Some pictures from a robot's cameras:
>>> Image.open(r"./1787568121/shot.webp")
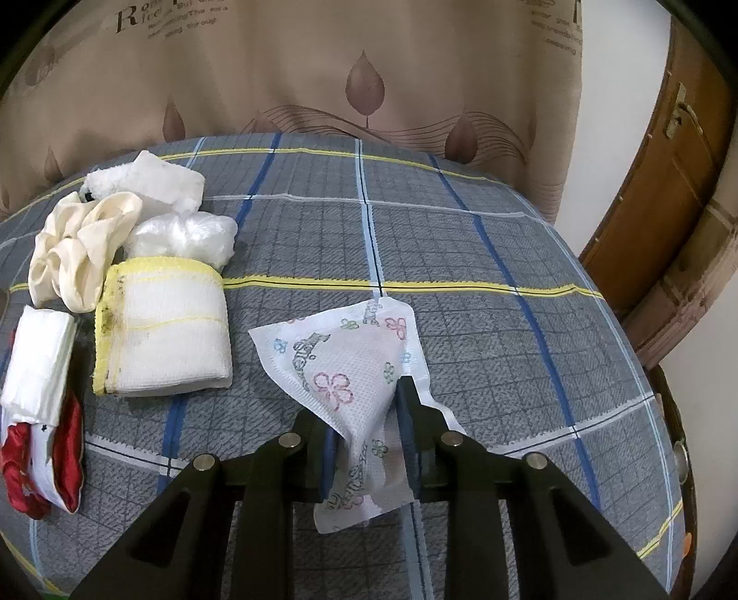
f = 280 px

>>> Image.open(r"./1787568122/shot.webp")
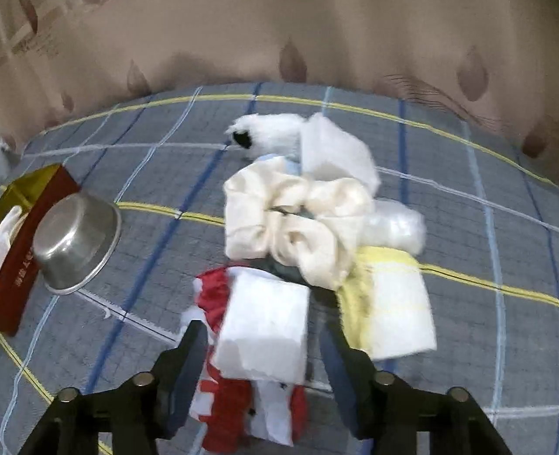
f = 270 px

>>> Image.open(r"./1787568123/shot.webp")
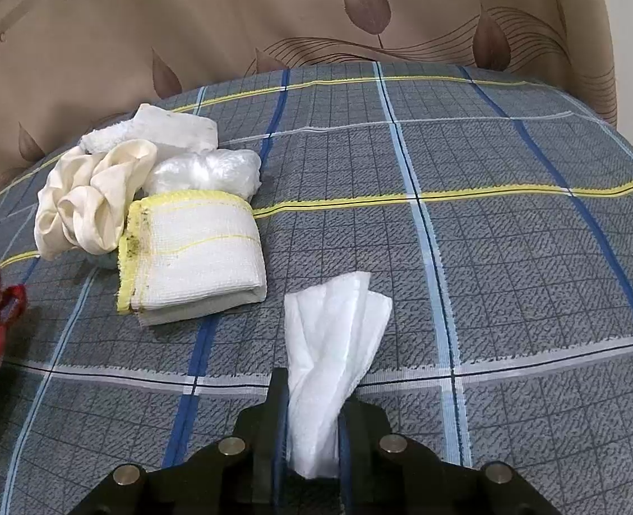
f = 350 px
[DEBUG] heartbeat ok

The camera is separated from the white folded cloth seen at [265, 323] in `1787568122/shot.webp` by 14.5 cm.
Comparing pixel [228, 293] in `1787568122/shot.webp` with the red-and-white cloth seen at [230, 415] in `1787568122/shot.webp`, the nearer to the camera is the red-and-white cloth seen at [230, 415] in `1787568122/shot.webp`.
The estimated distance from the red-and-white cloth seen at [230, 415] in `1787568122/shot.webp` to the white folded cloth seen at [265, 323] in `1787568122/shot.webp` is 5.7 cm.
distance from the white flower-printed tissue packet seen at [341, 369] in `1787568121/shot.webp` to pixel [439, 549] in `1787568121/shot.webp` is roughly 8.6 cm
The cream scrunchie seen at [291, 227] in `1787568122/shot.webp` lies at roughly 15.5 cm from the camera.
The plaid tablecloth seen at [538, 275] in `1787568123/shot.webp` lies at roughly 13.7 cm from the camera.
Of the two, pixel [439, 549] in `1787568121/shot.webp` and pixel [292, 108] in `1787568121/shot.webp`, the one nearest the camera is pixel [439, 549] in `1787568121/shot.webp`.
